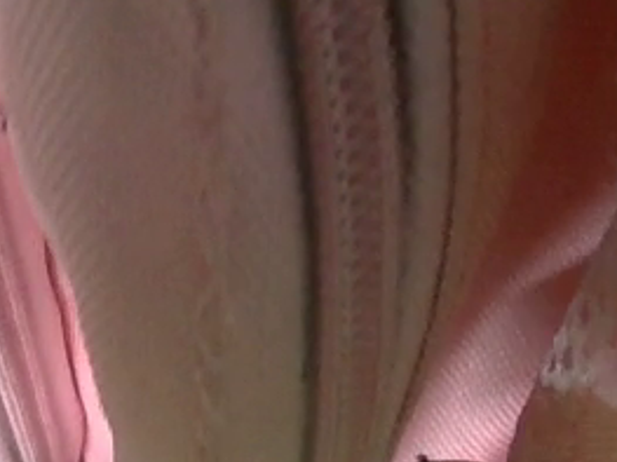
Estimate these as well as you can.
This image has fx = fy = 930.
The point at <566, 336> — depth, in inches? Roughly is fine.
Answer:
The point at <566, 336> sits about 3 inches away.
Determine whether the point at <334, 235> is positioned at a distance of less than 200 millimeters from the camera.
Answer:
yes
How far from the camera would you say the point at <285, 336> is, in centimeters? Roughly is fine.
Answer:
Somewhere near 8 centimeters.
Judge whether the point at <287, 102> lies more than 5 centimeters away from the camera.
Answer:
yes
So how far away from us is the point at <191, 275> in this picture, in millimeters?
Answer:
Approximately 73 millimeters.
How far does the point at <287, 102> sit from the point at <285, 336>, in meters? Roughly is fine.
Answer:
approx 0.02 meters
